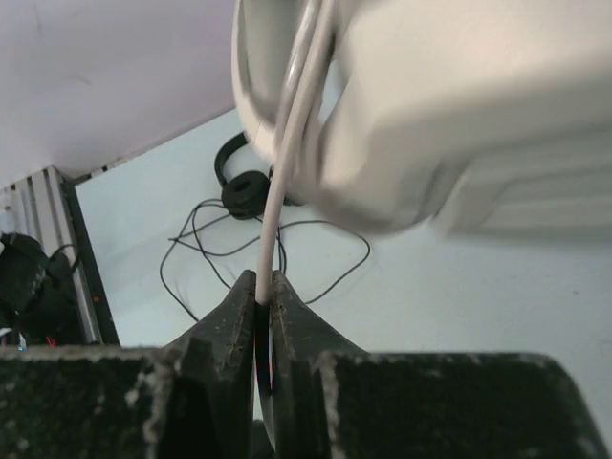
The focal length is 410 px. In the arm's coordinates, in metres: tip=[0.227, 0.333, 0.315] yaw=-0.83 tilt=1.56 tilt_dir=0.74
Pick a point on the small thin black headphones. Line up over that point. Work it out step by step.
Small thin black headphones: pixel (246, 190)
Going straight down, the gripper lands at: (329, 447)
Gap right in the picture: about -0.072 m
Gap up in the picture: about 0.290 m
Picture right, in the arm's axes = (cos(yaw), sin(yaw)) = (cos(-0.83), sin(-0.83)) = (0.675, -0.738)
Picture up, in the arm's axes = (-sin(yaw), cos(yaw)) = (0.738, 0.675)
Move = gap right * picture right + gap up * picture up = -0.072 * (0.675, -0.738) + 0.290 * (0.738, 0.675) = (0.165, 0.249) m
Target = tip + move = (0.227, 0.333) + (0.165, 0.249) = (0.392, 0.582) m
Length of the move = sqrt(0.165^2 + 0.249^2) = 0.299 m
Lined up to begin with (within 0.02 m)? 0.299 >= 0.02, so no
